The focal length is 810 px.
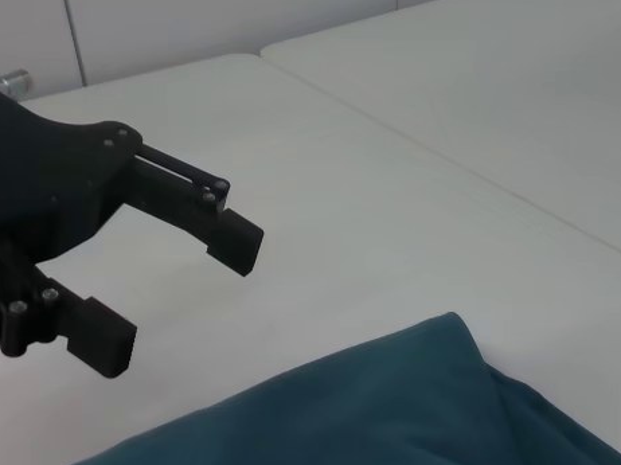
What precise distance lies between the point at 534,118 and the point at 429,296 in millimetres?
270

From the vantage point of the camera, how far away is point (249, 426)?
1.035 ft

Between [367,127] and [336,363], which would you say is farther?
[367,127]

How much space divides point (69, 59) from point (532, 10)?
51.6 centimetres

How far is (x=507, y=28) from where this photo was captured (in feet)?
2.895

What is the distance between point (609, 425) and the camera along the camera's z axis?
37.4 cm

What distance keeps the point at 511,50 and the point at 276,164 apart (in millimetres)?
326

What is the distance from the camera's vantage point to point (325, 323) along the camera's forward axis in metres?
0.454

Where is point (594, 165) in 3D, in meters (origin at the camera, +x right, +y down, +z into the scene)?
(0.210, -0.049, 0.595)

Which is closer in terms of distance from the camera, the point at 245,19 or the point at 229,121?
the point at 229,121

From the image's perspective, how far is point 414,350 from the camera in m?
0.366

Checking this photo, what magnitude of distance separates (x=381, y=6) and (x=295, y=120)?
35.0 cm

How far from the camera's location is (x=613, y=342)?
42.4cm

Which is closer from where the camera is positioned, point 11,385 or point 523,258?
point 11,385

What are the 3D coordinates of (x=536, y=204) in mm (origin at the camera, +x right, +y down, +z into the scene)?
(155, -19, 552)

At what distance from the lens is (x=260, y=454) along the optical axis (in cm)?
30.3

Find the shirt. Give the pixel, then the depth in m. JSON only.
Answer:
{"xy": [379, 454], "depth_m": 0.303}

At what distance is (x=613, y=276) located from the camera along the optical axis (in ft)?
1.555
